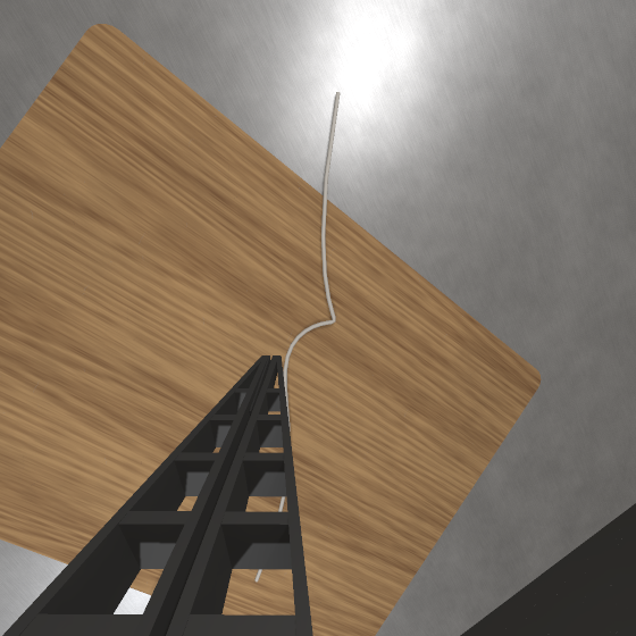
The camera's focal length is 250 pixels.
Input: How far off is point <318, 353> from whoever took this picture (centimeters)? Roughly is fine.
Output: about 25 cm
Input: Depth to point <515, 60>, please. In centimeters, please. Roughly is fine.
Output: about 26 cm
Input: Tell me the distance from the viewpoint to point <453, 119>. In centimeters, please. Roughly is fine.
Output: about 25 cm
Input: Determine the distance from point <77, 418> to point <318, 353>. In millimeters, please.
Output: about 221 mm
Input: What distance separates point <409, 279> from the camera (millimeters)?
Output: about 261 mm
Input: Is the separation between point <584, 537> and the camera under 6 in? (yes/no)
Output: no
